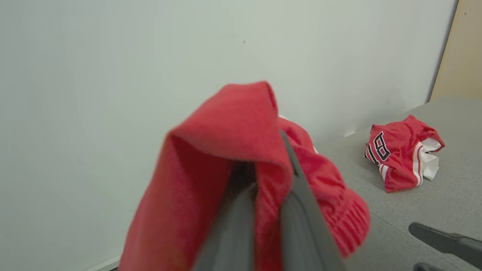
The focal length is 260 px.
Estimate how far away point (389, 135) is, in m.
0.57
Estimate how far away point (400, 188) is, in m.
0.51
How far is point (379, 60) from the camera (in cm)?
113.5
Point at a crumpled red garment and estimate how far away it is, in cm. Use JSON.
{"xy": [399, 155], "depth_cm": 53.9}
